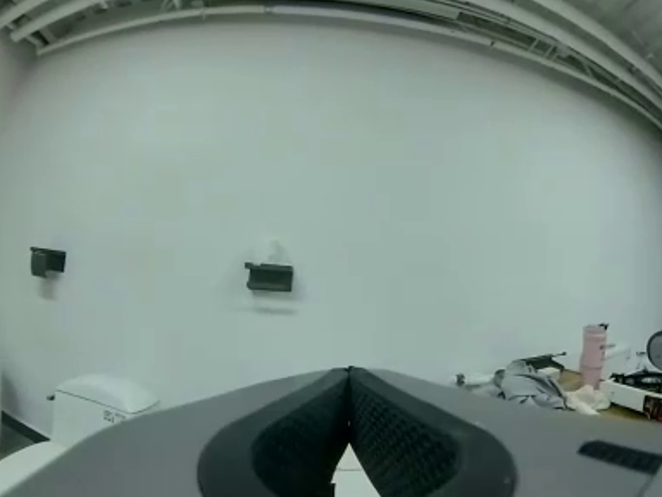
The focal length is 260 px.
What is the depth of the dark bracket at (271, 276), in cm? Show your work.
Actual span ≈ 17.1 cm
Endpoints: (249, 276), (292, 276)
Span in pixels = 292 - 249 = 43 px
Distance from the camera = focal length · actual span / span in pixels = 260 · 17.1 / 43 = 103.4 cm
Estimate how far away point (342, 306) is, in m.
1.005
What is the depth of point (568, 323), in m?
1.096
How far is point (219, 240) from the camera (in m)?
0.996
